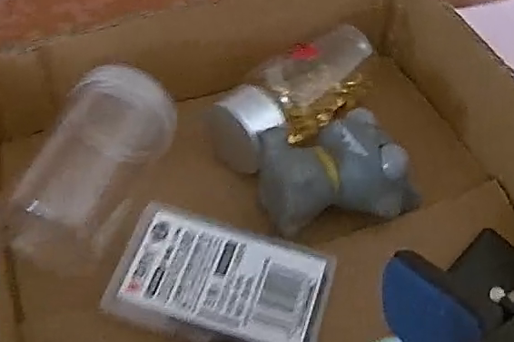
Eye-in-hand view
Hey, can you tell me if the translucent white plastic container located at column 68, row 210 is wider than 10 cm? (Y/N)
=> N
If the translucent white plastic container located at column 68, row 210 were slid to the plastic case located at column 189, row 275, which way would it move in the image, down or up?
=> down
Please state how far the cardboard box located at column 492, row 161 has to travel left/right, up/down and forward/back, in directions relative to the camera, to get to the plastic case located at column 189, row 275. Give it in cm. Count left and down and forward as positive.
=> (15.6, 4.0, -4.6)
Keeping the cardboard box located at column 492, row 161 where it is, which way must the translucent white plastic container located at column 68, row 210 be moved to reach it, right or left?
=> right
